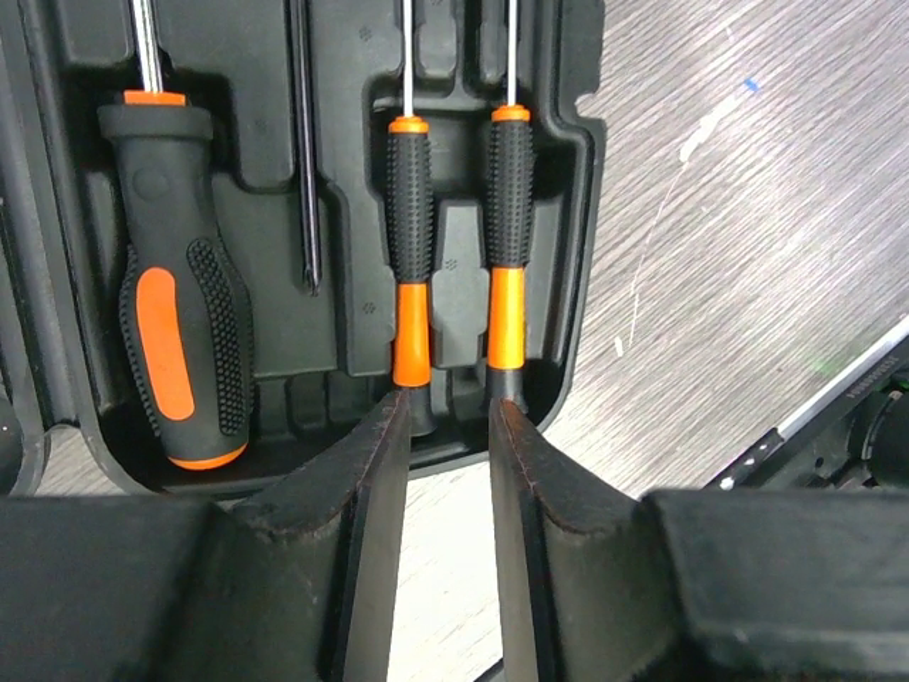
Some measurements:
**Question:** Would the tool case at (67, 53) remain out ahead of the end effector after it moves 100 mm forward?
**Answer:** nope

**Question:** Which direction and how far sideways to align the fingertips with the fat orange-handled screwdriver at (408, 212)?
**Answer:** 12 mm to the left

**Question:** How far does the camera sit from the fat orange-handled screwdriver at (408, 212)?
**Answer:** around 156 mm

**Question:** would 27 mm of forward travel leave the gripper short of the large screwdriver at (509, 205)
**Answer:** yep

**Question:** By how much, and which way, is the large screwdriver at (509, 205) off to the side of the gripper?
**Answer:** 17 mm to the right

